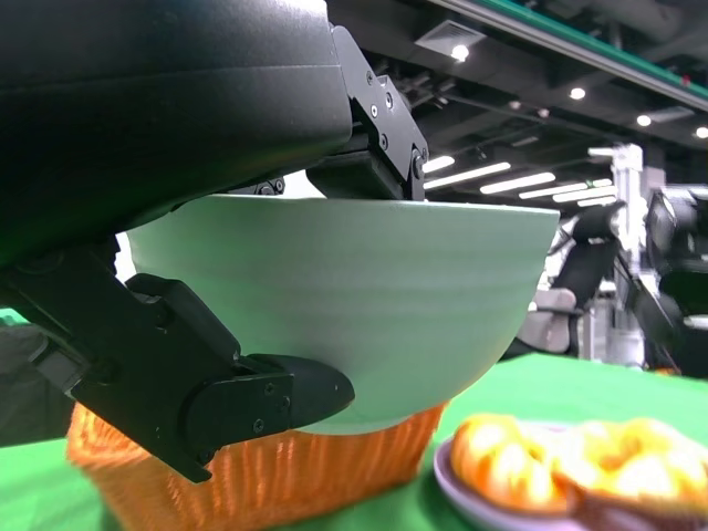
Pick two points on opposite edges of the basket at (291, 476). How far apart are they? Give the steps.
Real size: about 24.2 cm
Edge pixels: (80, 467), (418, 468)
Size in pixels = sqrt((418 - 80)^2 + (468 - 467)^2) = 338 px
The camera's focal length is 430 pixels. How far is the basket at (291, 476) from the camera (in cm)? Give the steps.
Depth = focal length * real size / size in pixels = 430 * 24.2 / 338 = 30.8 cm
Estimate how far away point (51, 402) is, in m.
0.737
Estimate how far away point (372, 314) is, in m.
0.106
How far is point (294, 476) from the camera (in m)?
0.290
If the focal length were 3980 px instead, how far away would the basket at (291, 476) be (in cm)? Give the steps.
Depth = focal length * real size / size in pixels = 3980 * 24.2 / 338 = 285.0 cm
